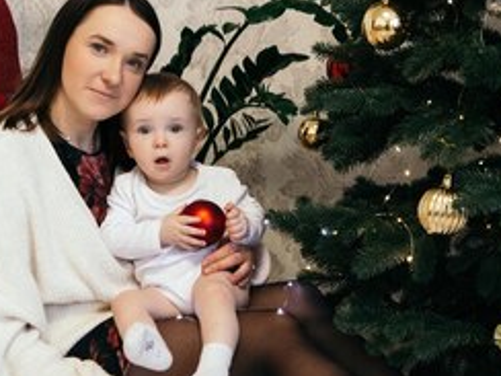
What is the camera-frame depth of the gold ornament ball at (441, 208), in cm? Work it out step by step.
Edges: (446, 174), (446, 236)
True size parallel to the image plane ≈ 9.8 cm
Size in the image = 236 − 174 = 62 px
Focal length ≈ 1030 px
Distance from the camera = focal length × true size ÷ size in the image = 1030 × 9.8 ÷ 62 = 162.8 cm
